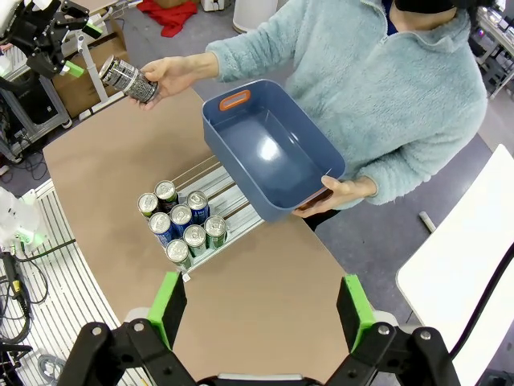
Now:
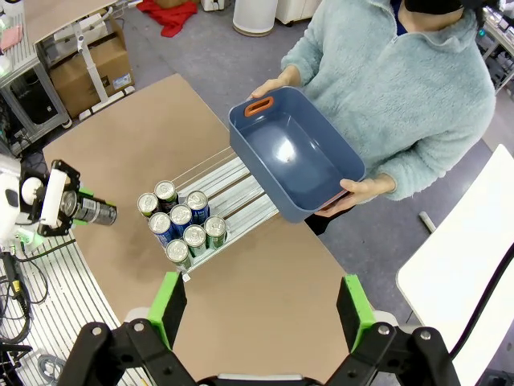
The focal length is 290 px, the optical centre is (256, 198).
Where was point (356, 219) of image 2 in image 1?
[356, 220]
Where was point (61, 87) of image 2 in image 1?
[61, 87]
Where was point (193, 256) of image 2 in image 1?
[194, 256]
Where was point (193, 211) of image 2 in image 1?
[193, 211]
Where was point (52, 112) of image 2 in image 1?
[52, 112]
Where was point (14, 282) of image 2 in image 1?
[14, 282]
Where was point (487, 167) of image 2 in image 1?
[486, 167]
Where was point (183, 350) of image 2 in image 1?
[184, 349]
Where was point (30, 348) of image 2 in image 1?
[30, 348]
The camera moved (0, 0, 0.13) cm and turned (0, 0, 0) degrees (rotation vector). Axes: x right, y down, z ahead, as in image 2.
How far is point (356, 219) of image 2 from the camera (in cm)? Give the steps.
Same point in image 1: (356, 220)
Lens distortion: small
With the camera's turn undone = (356, 220) rotated by (0, 0, 0) degrees = (356, 220)
Shift in y = 220 - 219 = 1 px, too small to triangulate
Estimated depth: about 187.3 cm
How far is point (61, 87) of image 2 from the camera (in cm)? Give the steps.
Same point in image 1: (61, 87)
Lens distortion: too large to triangulate
Estimated depth: about 154.8 cm
